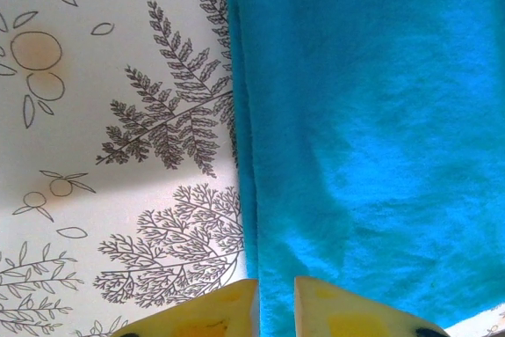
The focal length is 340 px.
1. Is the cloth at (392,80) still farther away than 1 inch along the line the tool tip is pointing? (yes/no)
yes
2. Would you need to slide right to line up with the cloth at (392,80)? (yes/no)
yes
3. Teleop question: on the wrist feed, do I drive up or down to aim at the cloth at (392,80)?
Go up to aim at the cloth at (392,80).
